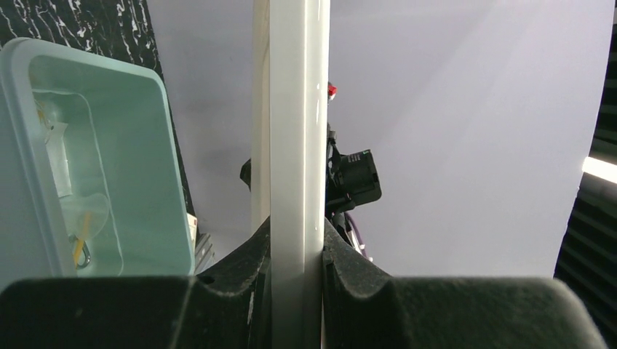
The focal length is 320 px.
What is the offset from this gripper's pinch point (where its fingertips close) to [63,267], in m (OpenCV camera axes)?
(-0.182, 0.052, 0.090)

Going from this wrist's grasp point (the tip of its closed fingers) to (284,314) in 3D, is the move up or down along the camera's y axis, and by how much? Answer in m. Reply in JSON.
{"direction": "down", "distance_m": 0.023}

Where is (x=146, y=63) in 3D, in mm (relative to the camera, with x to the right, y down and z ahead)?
(-322, -235, 643)

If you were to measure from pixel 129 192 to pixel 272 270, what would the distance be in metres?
0.414

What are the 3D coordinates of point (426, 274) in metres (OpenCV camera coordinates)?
(0.339, 0.267, 0.862)

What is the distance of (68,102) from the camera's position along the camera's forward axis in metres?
0.396

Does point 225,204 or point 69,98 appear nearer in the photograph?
point 69,98

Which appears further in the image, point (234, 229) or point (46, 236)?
point (234, 229)

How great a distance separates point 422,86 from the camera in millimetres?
697

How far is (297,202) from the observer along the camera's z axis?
90 mm

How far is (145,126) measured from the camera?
42.0cm

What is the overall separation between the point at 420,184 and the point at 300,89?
745mm

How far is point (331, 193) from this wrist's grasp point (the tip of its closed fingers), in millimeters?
303

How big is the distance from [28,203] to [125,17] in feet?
1.606

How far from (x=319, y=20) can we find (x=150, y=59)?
68.9 centimetres

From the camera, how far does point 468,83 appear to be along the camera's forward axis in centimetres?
68.5

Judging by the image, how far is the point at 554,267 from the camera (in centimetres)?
82.1

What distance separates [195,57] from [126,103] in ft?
1.154

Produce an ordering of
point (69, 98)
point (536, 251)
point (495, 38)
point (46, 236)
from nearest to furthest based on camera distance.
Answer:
point (46, 236) < point (69, 98) < point (495, 38) < point (536, 251)

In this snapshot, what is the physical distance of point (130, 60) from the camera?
587 mm

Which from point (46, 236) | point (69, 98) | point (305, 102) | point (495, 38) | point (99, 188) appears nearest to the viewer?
point (305, 102)

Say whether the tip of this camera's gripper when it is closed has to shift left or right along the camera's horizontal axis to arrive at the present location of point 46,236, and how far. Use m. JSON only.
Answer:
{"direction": "left", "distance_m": 0.191}

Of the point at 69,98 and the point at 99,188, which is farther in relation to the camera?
the point at 99,188

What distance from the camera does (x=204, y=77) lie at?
733mm

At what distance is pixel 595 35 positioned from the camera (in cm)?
63.5

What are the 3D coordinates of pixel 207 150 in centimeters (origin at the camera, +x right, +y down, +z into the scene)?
(-24.0, -6.9, 78.6)

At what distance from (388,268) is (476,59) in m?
0.558
